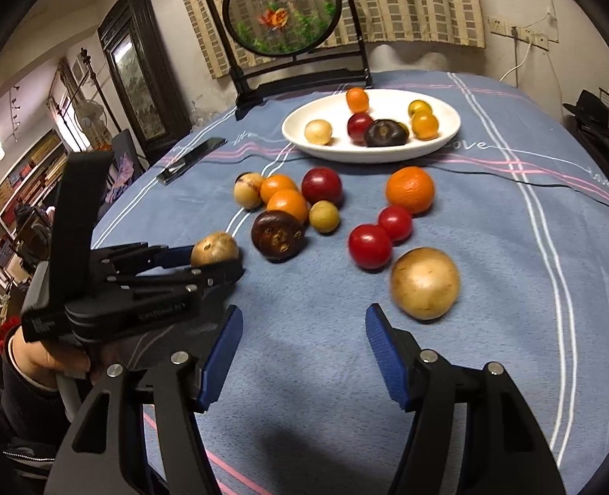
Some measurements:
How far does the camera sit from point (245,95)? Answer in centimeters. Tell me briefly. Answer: Measured from the camera, point (245,95) is 56.8 centimeters away.
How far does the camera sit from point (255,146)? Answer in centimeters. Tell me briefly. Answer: Measured from the camera, point (255,146) is 35.8 centimeters away.
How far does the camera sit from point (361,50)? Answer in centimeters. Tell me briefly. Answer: Measured from the camera, point (361,50) is 41.0 centimeters away.
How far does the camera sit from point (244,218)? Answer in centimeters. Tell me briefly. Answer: Measured from the camera, point (244,218) is 25.5 centimeters away.
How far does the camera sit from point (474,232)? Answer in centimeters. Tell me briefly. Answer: Measured from the camera, point (474,232) is 16.4 centimeters away.
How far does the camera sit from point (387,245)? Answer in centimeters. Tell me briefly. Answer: Measured from the camera, point (387,245) is 16.0 centimeters away.
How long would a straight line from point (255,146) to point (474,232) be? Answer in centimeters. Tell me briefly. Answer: The vector from point (255,146) to point (474,232) has a length of 32.7 centimeters.
